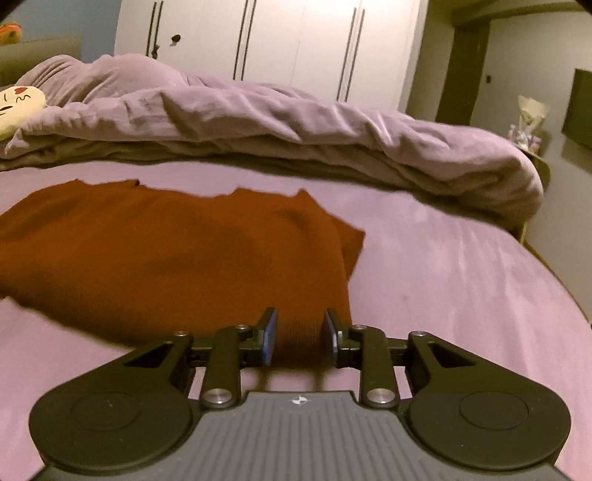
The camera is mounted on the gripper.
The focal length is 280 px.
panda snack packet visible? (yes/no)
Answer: no
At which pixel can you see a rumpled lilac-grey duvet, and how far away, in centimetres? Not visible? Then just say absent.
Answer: column 296, row 125, 45.5 centimeters
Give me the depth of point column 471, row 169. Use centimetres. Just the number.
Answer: 41.2
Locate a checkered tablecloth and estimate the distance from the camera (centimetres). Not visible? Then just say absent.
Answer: absent
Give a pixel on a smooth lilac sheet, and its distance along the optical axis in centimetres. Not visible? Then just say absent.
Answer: column 443, row 277, 28.2 centimeters
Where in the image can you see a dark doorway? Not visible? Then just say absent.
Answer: column 460, row 66
